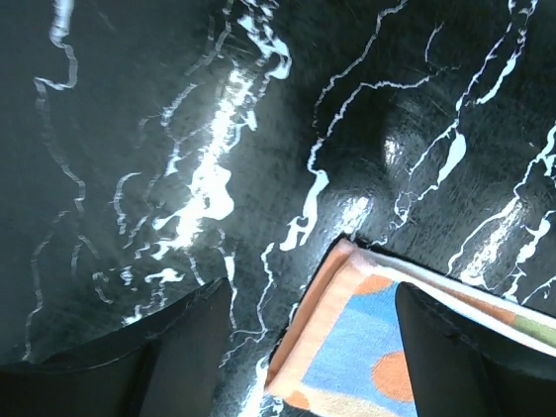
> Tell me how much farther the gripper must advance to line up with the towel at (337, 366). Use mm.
17 millimeters forward.
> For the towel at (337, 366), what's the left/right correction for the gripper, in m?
0.015 meters right, roughly.
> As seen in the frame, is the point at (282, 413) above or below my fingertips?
The point at (282, 413) appears below the fingertips in the frame.
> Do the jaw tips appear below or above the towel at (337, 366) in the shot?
In the shot, the jaw tips are above the towel at (337, 366).
